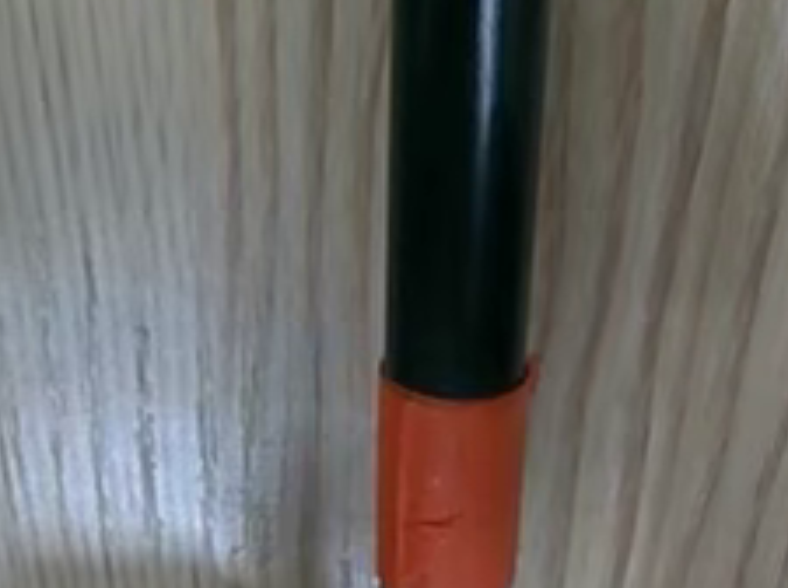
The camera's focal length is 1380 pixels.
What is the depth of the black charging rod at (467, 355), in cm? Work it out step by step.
Actual span ≈ 1.1 cm
Edges: (385, 354), (528, 357)
Span in the image = √((528 − 385)² + (357 − 354)²) = 143 px
Distance from the camera = focal length × actual span / span in the image = 1380 × 1.1 / 143 = 10.6 cm
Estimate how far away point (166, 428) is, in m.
0.14
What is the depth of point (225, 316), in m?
0.14
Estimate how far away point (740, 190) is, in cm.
12.7
